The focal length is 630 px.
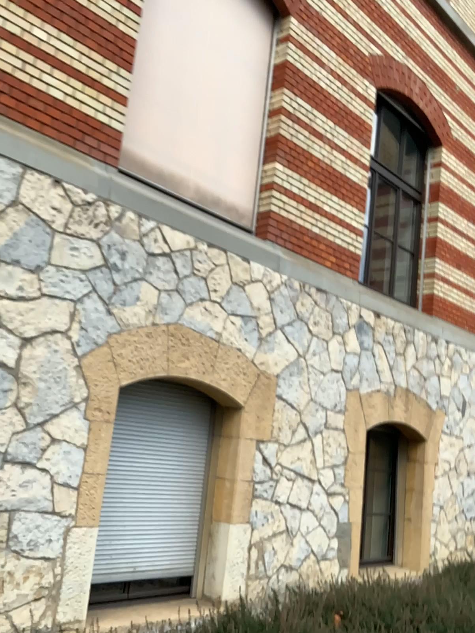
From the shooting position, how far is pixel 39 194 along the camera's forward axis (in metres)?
4.18

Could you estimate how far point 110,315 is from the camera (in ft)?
14.9

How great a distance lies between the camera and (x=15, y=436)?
12.9 feet

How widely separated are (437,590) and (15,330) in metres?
3.46

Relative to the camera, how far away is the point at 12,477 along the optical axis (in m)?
3.91

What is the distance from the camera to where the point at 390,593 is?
4.41 m

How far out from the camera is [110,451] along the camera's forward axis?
15.7ft

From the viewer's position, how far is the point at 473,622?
395 cm

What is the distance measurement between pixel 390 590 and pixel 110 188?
3531mm

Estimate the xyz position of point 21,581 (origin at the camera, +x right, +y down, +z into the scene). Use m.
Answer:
(-1.33, 1.64, 3.90)

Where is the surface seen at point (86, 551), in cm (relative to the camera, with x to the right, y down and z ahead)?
(-103, 161, 430)

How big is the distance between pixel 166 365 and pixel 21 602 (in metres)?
1.84

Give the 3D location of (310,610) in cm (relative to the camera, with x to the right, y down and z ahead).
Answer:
(44, 175, 375)

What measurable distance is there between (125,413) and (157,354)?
534mm

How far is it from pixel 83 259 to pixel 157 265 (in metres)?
0.65

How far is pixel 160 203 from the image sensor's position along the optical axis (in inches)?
195

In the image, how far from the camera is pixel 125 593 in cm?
491
